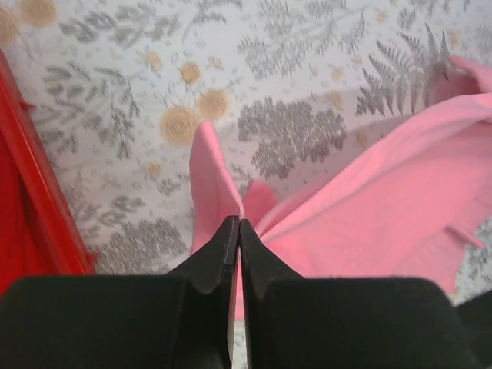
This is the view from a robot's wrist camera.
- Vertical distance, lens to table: 0.32 m
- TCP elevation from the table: 0.18 m
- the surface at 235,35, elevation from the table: 0.00 m
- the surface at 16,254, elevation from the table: 0.02 m
